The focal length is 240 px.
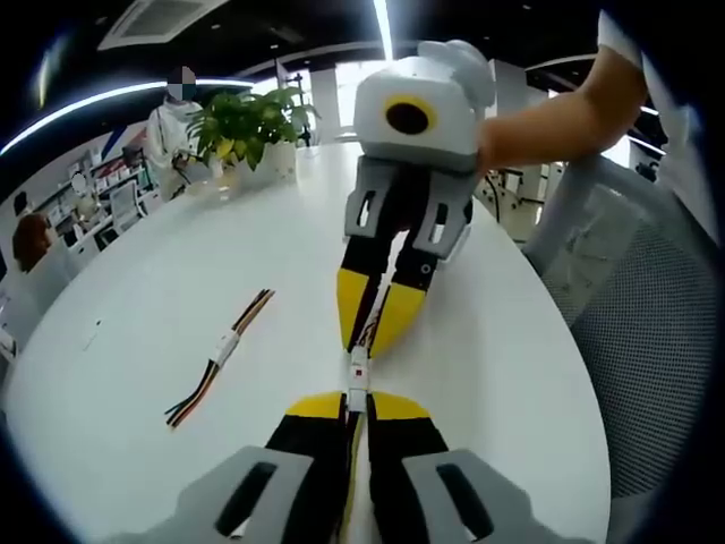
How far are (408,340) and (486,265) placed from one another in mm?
142

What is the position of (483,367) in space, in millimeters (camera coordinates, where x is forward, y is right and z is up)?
(146, 89, -60)

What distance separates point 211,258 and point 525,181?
382.7 cm

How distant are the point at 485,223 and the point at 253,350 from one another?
1.168 ft

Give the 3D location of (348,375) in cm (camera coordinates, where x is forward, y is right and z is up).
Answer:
(15.2, -0.7, -6.2)

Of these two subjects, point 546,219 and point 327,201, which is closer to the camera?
point 546,219

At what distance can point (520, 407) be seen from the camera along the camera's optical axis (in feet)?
0.38

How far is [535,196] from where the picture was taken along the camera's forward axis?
278.0cm

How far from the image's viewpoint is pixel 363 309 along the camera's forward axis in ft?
0.47

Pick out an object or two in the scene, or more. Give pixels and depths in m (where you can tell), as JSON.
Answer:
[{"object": "white connector", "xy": [358, 375], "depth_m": 0.132}, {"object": "spare cable", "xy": [221, 358]}, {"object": "mesh chair", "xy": [646, 329]}, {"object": "potted plant", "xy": [252, 127], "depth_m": 0.479}, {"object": "white table", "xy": [147, 317]}]

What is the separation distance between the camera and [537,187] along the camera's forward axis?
8.884 feet

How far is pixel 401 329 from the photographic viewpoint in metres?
0.13

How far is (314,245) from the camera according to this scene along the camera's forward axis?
298 mm

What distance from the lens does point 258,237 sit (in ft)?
1.10

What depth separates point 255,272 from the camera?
259 mm

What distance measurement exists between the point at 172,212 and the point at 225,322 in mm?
713

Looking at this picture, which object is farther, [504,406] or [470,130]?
[504,406]

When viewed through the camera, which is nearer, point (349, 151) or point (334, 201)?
point (334, 201)
